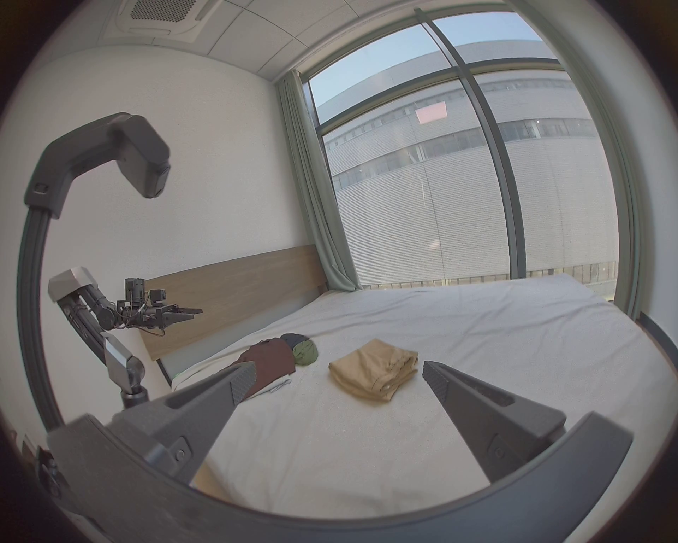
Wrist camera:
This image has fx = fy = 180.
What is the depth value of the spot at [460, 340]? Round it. 0.6 m
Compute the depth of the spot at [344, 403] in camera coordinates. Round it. 0.5 m
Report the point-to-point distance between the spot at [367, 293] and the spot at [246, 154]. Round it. 1.5 m
